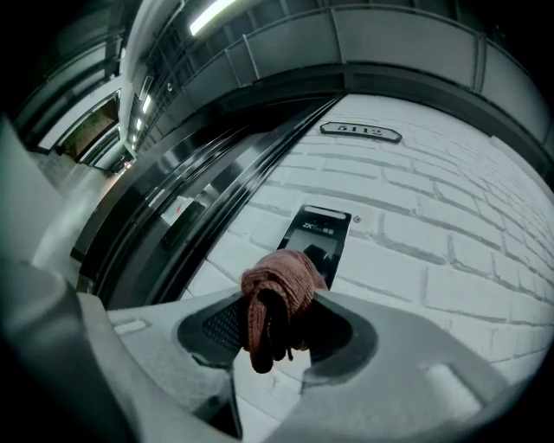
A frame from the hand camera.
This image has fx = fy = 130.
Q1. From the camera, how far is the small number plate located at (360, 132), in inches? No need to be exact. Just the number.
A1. 13

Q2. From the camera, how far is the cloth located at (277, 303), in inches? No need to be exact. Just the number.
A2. 3

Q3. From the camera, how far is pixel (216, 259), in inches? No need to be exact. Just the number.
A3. 8

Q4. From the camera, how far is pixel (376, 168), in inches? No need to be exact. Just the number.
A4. 9

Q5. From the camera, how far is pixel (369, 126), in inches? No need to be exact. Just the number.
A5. 13

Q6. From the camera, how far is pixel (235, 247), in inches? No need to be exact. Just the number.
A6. 8

